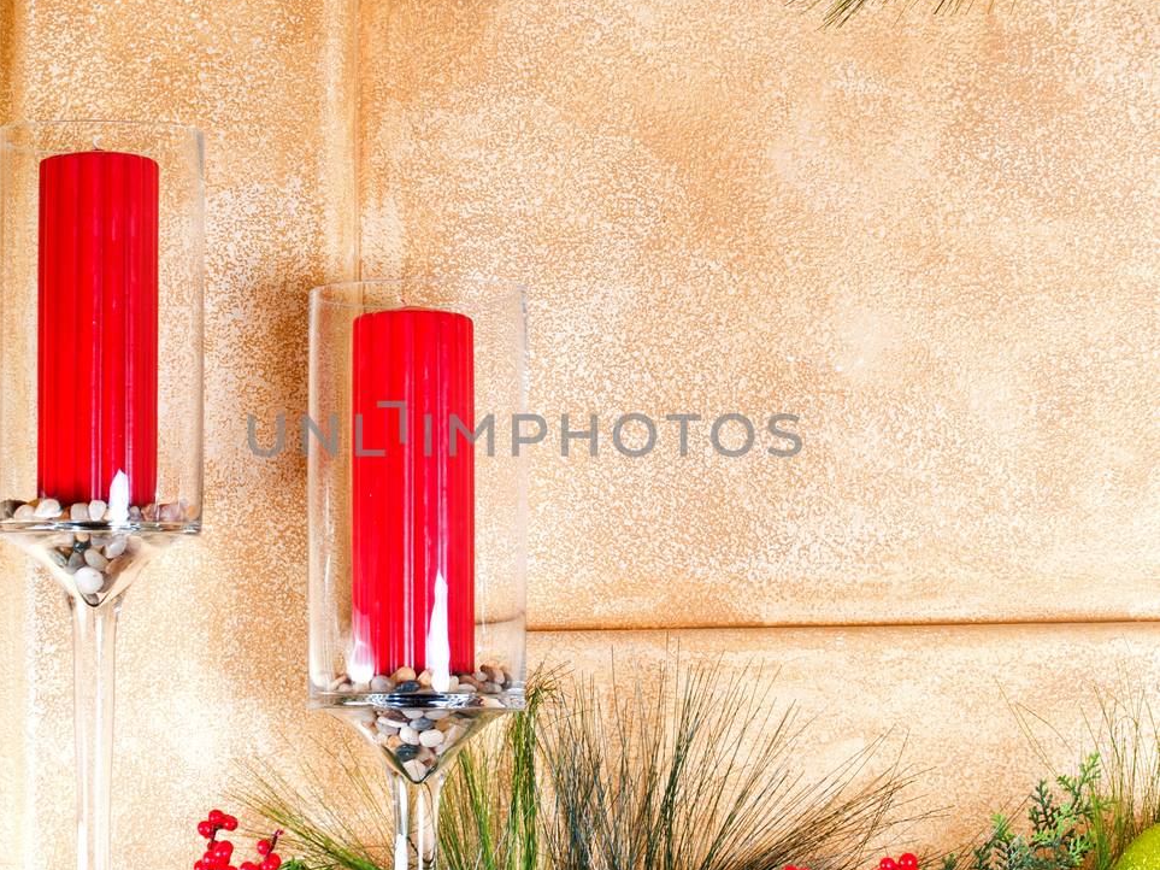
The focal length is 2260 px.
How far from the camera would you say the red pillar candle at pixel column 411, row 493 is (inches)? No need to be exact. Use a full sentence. In this image, the depth of the red pillar candle at pixel column 411, row 493 is roughly 53 inches.
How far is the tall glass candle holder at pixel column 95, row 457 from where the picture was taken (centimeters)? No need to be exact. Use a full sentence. In this image, the depth of the tall glass candle holder at pixel column 95, row 457 is roughly 136 centimeters.
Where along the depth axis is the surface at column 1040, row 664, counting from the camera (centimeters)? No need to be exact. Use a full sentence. From where the picture was taken, the surface at column 1040, row 664 is about 149 centimeters away.
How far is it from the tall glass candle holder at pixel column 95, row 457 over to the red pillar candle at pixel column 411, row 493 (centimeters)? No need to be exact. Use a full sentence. The 3D distance between the tall glass candle holder at pixel column 95, row 457 and the red pillar candle at pixel column 411, row 493 comes to 19 centimeters.
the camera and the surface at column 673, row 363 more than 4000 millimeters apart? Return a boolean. False
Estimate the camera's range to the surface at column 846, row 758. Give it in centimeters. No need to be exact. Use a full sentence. The surface at column 846, row 758 appears at a camera distance of 148 centimeters.
